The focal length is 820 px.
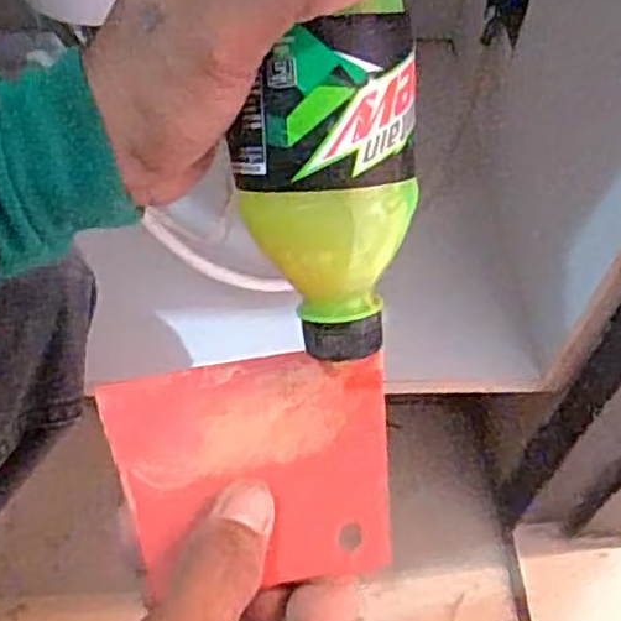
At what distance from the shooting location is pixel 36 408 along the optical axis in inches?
17.49

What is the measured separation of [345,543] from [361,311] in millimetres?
81

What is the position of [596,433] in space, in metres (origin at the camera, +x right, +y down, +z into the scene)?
(0.191, 0.080, 0.588)

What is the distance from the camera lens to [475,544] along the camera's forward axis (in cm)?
74.9

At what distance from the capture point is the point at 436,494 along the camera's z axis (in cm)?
76.7

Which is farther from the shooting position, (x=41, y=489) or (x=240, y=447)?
(x=41, y=489)

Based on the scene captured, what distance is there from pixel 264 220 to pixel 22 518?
0.600 m

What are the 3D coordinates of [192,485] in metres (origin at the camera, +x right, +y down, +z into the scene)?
(-0.044, 0.063, 0.310)

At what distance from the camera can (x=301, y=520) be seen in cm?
30.8

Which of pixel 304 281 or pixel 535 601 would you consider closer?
pixel 304 281

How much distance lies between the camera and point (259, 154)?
0.275 m

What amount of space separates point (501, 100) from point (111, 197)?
455 mm

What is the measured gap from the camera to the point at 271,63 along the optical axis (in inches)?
10.34

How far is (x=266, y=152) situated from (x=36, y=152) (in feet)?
0.257

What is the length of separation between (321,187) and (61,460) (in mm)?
628

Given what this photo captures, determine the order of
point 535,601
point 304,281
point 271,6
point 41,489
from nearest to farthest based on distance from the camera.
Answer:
1. point 271,6
2. point 304,281
3. point 535,601
4. point 41,489

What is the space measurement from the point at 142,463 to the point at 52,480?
0.537 meters

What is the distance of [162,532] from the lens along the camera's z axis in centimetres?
30.4

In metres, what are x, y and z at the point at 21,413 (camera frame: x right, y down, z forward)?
(-0.155, 0.055, 0.438)

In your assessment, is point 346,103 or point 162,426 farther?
point 162,426

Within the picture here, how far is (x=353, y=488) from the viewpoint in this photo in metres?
0.313

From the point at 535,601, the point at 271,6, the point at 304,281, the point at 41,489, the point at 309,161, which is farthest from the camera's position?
the point at 41,489

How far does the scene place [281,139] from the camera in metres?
0.269
